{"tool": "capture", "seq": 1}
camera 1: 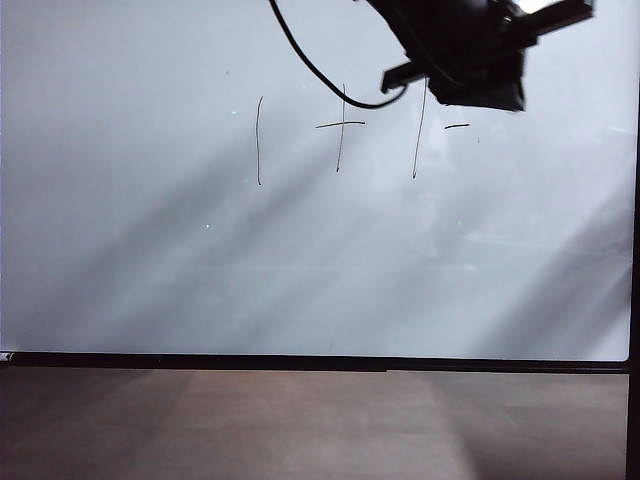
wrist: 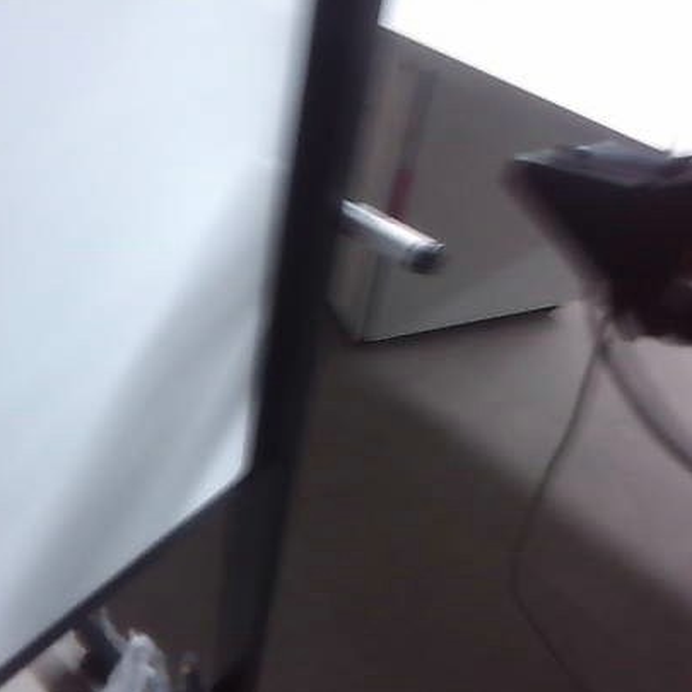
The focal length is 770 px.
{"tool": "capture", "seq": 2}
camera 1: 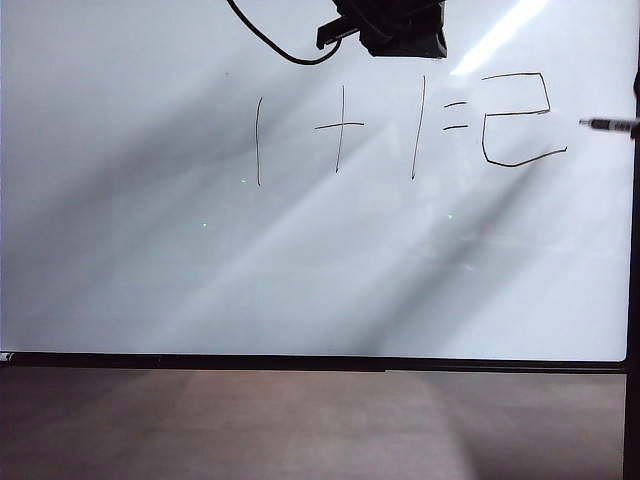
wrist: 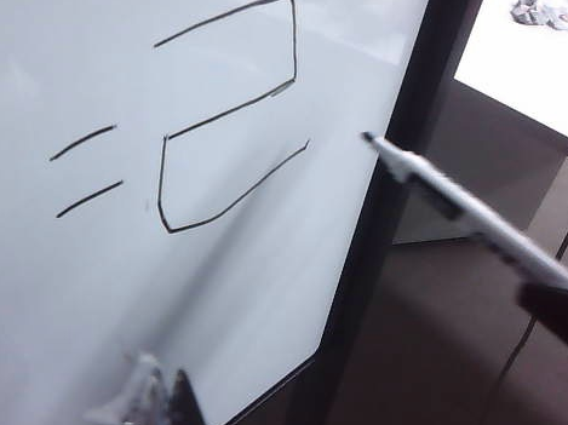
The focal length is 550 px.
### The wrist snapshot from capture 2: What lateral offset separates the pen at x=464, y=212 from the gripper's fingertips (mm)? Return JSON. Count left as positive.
{"left_mm": -119}

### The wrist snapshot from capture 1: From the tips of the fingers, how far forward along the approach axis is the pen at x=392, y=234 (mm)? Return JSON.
{"result_mm": 293}

